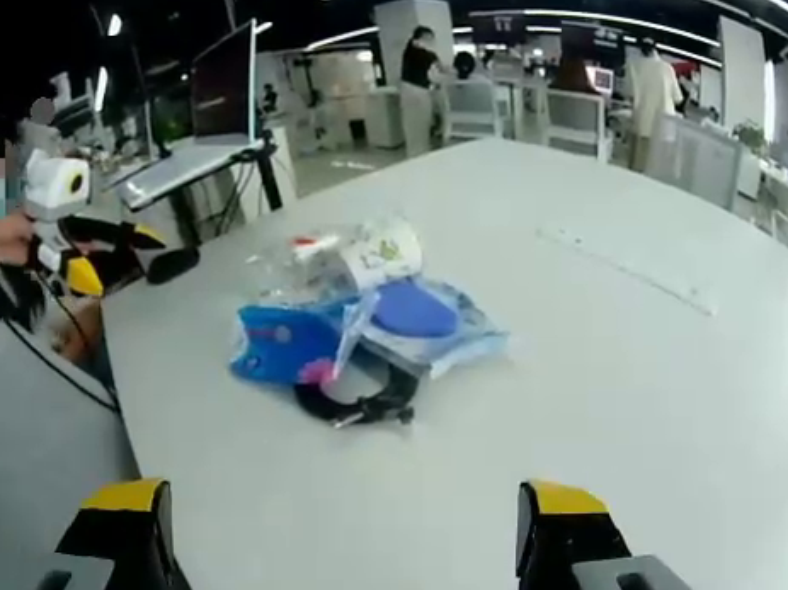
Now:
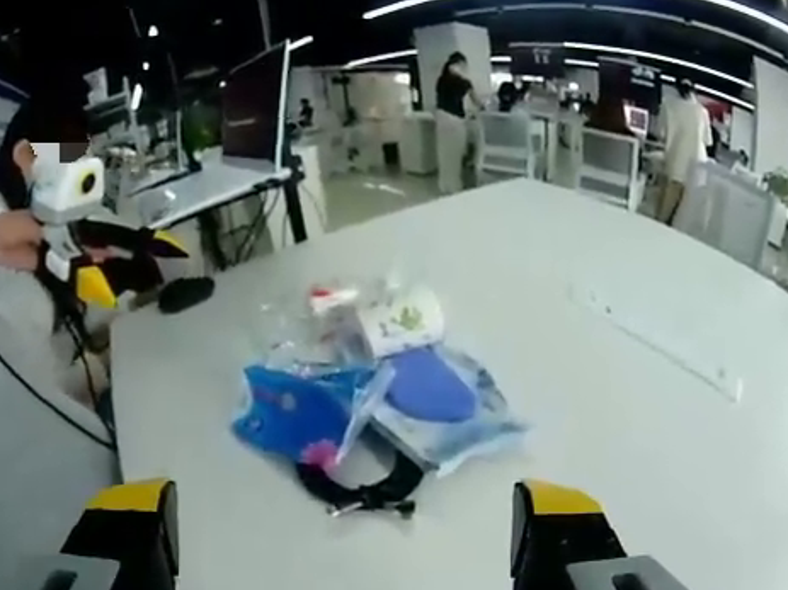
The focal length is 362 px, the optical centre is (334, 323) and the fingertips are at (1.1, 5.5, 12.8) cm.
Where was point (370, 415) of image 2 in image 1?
[359, 334]
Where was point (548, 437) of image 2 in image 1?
[530, 347]
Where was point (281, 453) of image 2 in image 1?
[279, 382]
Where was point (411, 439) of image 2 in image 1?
[401, 350]
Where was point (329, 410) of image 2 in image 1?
[321, 334]
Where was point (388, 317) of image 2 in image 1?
[368, 250]
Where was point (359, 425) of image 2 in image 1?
[351, 343]
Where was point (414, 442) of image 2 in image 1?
[405, 352]
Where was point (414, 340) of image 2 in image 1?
[394, 272]
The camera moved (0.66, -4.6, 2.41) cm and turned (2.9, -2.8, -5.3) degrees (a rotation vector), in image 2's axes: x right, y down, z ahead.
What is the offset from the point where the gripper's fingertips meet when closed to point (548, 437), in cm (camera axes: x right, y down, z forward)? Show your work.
In image 1: (530, 347)
Lens distortion: too large to triangulate
Estimated depth ≈ 26.7 cm
Right of the camera ≈ 18.9 cm
Down from the camera ≈ 10.1 cm
Offset = (right, down, depth) - fingertips = (18.9, 10.1, 26.7) - (1.1, 5.5, 12.8) = (17.8, 4.6, 13.9) cm
Between the fingers? no
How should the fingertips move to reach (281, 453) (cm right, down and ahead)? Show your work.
In image 1: (279, 382)
Lens distortion: too large to triangulate
Estimated depth ≈ 28.8 cm
Right of the camera ≈ -4.5 cm
Down from the camera ≈ 10.9 cm
Offset = (right, down, depth) - fingertips = (-4.5, 10.9, 28.8) - (1.1, 5.5, 12.8) = (-5.6, 5.4, 16.0) cm
Between the fingers? no
